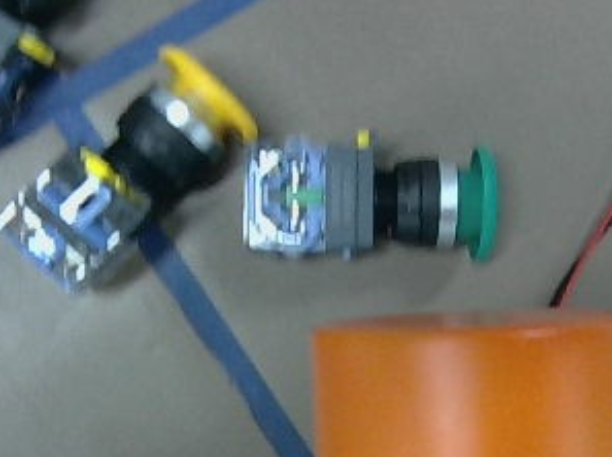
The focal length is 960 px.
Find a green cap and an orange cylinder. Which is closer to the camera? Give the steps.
Green cap: at (477, 184), depth ≈ 29.5 cm
Orange cylinder: at (477, 433), depth ≈ 11.5 cm
Depths: 11.5 < 29.5
Closer to the camera: orange cylinder
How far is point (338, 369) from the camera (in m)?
0.124
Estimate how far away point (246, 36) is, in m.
0.311
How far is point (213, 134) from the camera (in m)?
0.284
